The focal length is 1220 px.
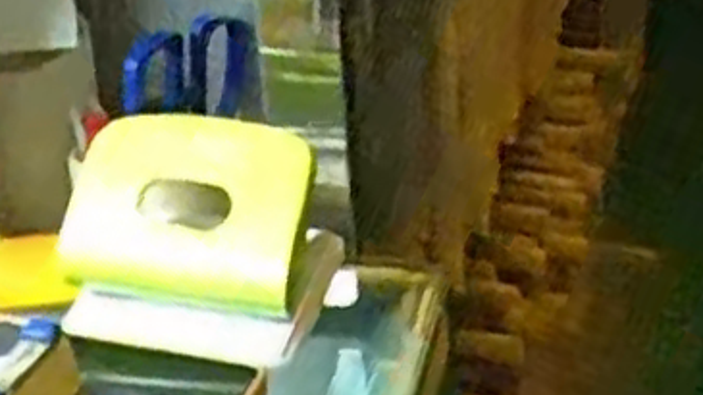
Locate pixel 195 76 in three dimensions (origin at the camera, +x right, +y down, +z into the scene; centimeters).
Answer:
(-7.5, -5.8, 58.6)

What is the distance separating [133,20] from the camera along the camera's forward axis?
63.4cm

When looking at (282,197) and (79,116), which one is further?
(79,116)

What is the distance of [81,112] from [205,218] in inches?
6.99

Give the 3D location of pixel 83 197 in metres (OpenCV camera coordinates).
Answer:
(-0.109, 0.000, 0.494)

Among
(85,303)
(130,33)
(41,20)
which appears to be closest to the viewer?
(85,303)

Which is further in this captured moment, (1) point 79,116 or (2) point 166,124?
(1) point 79,116

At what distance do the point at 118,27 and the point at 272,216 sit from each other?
20.9 cm

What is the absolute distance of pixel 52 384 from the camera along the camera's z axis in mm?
364

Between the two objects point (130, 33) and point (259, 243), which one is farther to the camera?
point (130, 33)

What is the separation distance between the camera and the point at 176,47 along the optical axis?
0.569 m

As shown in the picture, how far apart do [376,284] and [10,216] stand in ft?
0.594

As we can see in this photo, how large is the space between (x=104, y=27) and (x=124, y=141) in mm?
163

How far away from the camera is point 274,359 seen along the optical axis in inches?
18.86

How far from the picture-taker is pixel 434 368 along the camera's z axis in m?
0.497

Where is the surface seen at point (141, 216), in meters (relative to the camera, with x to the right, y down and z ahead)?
(-0.085, 0.008, 0.490)

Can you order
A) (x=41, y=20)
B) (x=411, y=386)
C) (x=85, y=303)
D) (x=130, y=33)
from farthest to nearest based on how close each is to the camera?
(x=130, y=33), (x=41, y=20), (x=85, y=303), (x=411, y=386)

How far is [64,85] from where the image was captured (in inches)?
24.59

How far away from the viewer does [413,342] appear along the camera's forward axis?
1.635 ft

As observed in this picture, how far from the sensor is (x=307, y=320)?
0.483m

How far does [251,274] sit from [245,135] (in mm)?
57

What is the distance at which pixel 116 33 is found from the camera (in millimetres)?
642
